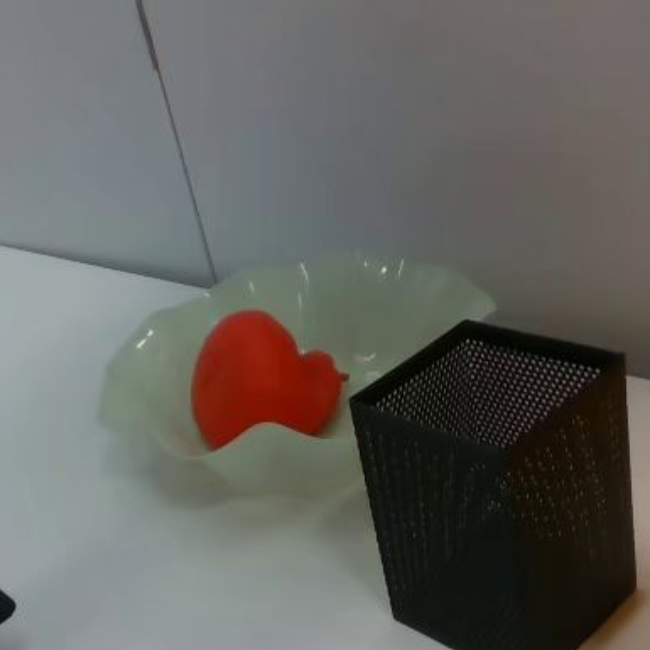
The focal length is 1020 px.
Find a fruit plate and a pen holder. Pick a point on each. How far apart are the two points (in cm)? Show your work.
Fruit plate: at (360, 308), depth ≈ 62.5 cm
Pen holder: at (503, 530), depth ≈ 35.2 cm
Difference across the image ≈ 10.5 cm
Depth difference = 62.5 - 35.2 = 27.3 cm
Straight-line distance = sqrt(difference across the image^2 + depth difference^2) = sqrt(10.5^2 + 27.3^2) = 29.2 cm
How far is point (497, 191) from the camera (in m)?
0.58
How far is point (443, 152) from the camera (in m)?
0.59
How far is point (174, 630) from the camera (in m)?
0.46
